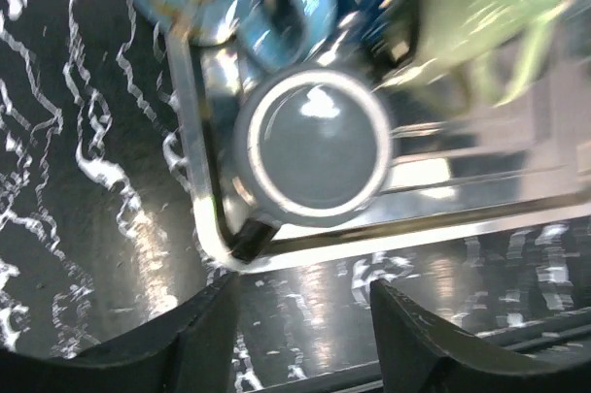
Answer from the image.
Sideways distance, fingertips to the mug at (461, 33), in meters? Roughly 0.097 m to the right.
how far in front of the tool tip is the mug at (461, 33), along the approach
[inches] Close to 6.9 in.
